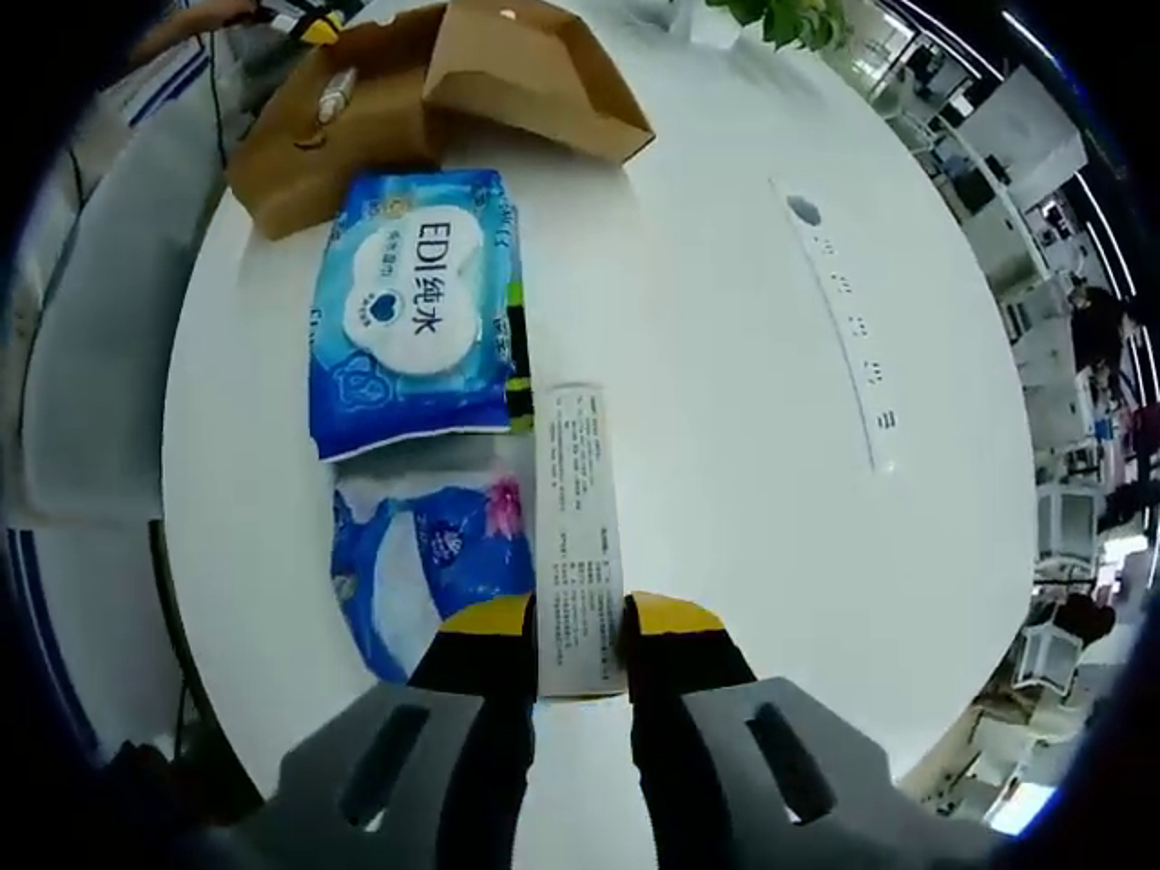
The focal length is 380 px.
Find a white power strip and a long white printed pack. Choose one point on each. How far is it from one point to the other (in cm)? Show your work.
White power strip: at (843, 327), depth ~ 25.7 cm
Long white printed pack: at (580, 524), depth ~ 12.6 cm
Offset in the image plane ~ 24.8 cm
Depth offset = 25.7 - 12.6 = 13.1 cm
Total distance = sqrt(offset in the image plane**2 + depth offset**2) = sqrt(24.8**2 + 13.1**2) = 28.0 cm
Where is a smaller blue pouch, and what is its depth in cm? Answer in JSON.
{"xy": [435, 562], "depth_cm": 13.8}
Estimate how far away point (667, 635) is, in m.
0.08
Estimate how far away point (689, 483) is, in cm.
21.4
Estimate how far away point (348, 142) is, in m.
0.15
